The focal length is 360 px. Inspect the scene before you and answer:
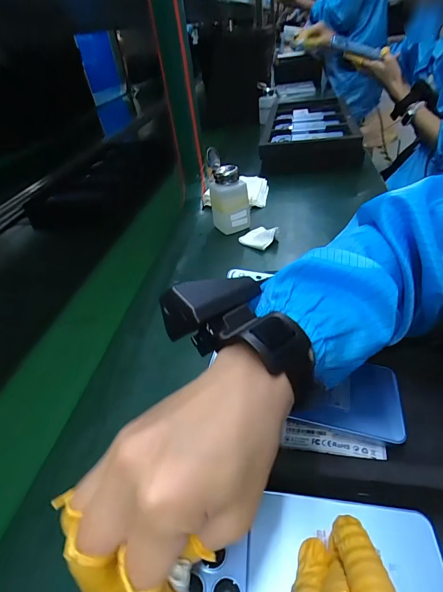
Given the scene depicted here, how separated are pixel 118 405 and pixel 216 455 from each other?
0.721 feet

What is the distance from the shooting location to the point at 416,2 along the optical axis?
0.80m

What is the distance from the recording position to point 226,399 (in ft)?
0.59

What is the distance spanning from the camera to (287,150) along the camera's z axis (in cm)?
74.7

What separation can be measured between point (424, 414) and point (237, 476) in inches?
8.24

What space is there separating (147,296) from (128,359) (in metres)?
0.11

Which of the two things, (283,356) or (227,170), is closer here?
(283,356)

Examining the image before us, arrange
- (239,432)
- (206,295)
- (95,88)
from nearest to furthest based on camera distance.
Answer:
1. (239,432)
2. (206,295)
3. (95,88)

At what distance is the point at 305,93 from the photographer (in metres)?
1.38

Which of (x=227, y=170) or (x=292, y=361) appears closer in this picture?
(x=292, y=361)

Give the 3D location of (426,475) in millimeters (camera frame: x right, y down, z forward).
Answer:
(137, 120, 237)

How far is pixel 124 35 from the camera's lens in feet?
6.89

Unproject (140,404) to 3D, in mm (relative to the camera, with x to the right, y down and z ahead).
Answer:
(-80, 107, 352)

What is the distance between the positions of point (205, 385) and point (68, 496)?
85 mm

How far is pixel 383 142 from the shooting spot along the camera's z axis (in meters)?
1.58

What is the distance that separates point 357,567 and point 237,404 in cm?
9.3

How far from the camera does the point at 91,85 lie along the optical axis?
2000 mm

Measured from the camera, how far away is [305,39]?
0.88m

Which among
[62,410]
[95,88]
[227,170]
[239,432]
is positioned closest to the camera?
[239,432]

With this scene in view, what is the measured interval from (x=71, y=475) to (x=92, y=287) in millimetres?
235

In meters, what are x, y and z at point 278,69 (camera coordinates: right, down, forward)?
(0.253, -0.999, 1.573)

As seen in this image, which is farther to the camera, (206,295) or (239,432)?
(206,295)

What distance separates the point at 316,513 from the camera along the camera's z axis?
22.9 cm
